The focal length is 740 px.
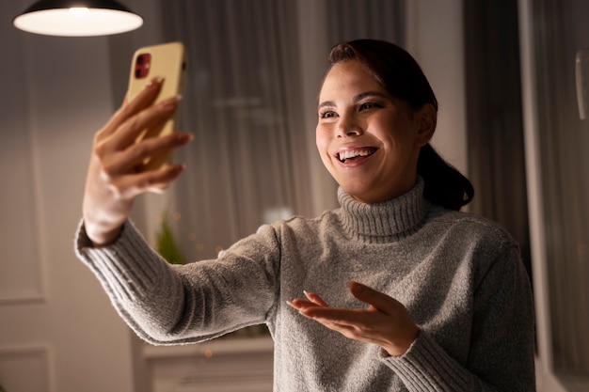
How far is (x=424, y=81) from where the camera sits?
137 centimetres

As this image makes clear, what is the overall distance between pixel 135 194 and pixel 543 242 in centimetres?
182

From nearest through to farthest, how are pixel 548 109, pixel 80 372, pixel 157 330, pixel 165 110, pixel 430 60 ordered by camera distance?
1. pixel 165 110
2. pixel 157 330
3. pixel 548 109
4. pixel 430 60
5. pixel 80 372

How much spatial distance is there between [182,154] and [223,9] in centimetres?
68

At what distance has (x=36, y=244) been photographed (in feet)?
10.7

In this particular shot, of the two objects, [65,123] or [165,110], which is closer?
[165,110]

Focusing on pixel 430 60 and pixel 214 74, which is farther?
pixel 214 74

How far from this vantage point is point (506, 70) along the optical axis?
2.95 meters

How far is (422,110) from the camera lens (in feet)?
4.46

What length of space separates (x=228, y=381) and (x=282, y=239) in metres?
2.16

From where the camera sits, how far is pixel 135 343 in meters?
3.29

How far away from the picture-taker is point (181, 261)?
336 centimetres

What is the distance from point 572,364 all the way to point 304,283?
1.23 metres

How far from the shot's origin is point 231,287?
125cm

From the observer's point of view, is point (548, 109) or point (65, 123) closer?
point (548, 109)

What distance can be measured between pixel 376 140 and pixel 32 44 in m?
2.33

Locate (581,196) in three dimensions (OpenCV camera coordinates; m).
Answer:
(0.75, 0.00, 1.95)

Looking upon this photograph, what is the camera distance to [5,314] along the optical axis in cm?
329

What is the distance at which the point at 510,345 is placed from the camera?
47.4 inches

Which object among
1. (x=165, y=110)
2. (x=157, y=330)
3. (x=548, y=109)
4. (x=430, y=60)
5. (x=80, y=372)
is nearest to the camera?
(x=165, y=110)

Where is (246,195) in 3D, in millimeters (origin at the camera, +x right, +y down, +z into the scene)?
(-220, -4, 3432)

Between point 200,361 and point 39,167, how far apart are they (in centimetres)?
113

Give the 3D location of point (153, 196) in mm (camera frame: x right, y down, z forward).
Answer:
(-661, 0, 3482)
